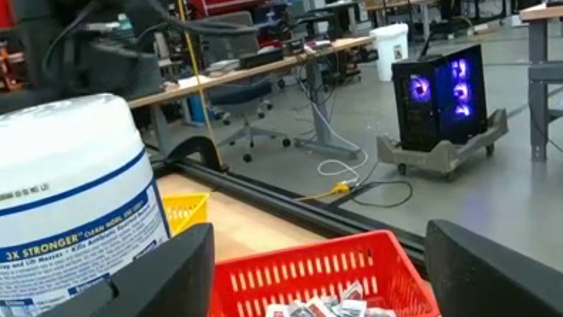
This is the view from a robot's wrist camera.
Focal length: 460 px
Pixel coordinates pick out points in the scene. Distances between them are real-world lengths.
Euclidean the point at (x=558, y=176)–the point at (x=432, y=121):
2ft
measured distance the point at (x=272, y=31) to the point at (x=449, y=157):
5ft
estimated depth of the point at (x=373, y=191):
8ft
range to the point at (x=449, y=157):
7ft
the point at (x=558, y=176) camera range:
7ft
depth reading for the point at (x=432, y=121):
8ft
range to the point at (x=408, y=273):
1ft
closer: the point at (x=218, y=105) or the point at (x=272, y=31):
the point at (x=218, y=105)
